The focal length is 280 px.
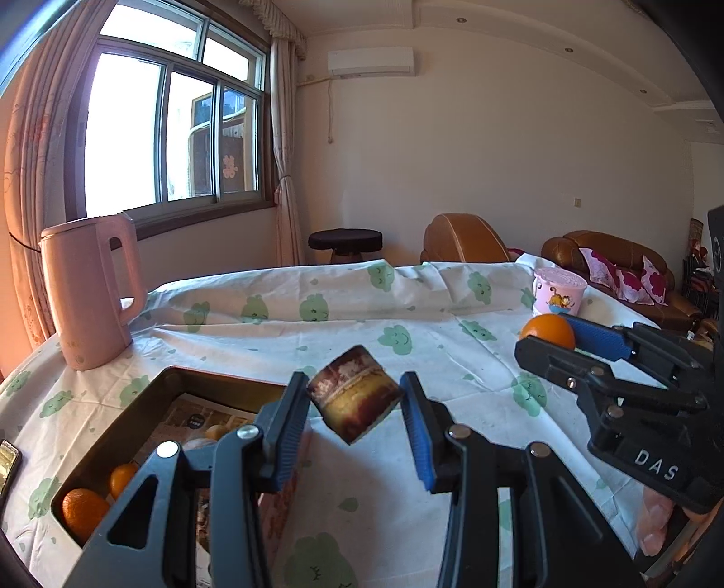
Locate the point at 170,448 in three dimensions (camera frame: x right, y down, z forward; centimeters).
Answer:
(-5.5, 4.2, 6.2)

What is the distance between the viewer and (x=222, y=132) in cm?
145.3

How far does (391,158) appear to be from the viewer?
7.235 ft

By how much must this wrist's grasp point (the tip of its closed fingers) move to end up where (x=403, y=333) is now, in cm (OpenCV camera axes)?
(6.8, -0.2, 24.6)

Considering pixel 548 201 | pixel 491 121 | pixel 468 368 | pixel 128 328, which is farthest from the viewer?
pixel 548 201

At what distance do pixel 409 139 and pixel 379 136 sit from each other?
0.270 meters

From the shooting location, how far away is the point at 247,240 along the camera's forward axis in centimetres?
189.6

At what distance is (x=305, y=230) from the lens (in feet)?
8.299

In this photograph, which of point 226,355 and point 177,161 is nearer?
point 226,355

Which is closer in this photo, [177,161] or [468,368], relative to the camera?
[468,368]

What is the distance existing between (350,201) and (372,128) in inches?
28.83

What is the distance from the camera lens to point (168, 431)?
0.651 feet

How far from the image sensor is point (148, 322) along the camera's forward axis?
373 millimetres

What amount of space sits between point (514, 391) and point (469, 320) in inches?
6.88

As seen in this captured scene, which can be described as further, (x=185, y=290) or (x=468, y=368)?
(x=185, y=290)

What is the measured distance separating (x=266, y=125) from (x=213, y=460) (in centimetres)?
253.4

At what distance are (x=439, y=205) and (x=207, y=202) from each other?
6.222 ft

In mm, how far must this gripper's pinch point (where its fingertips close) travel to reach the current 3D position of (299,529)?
115

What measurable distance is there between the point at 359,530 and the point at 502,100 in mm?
2945

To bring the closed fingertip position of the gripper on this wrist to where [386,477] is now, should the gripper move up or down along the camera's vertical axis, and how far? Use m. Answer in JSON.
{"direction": "down", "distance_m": 0.090}

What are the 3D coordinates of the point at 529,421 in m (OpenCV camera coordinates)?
(0.169, 0.107, 0.211)

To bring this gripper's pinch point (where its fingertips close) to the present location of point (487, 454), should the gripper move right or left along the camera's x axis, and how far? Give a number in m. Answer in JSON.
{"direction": "right", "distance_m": 0.038}

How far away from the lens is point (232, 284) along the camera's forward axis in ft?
1.362

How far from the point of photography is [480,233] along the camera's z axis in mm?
1321

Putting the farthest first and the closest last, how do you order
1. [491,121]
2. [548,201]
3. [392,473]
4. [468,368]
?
[548,201] → [491,121] → [468,368] → [392,473]

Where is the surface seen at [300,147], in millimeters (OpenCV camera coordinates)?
(-503, -1526, 2256)

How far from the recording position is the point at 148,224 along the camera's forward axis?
101.0 cm
